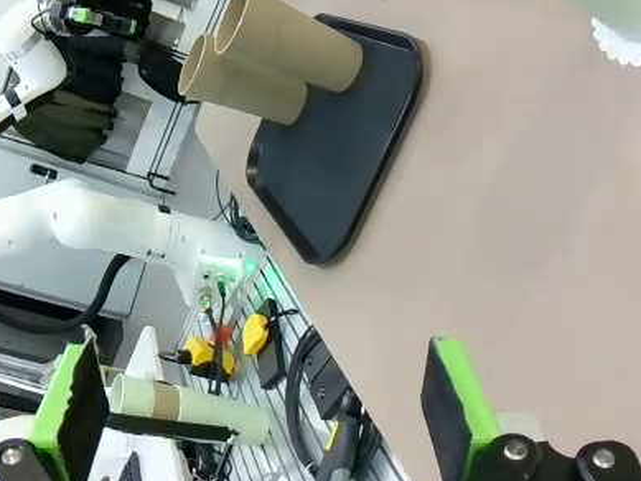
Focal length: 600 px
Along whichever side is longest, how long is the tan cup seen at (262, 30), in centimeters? 16.8 cm
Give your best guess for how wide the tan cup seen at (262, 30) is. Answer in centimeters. 6.8 cm
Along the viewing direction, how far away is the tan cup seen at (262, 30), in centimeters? 62.2 cm
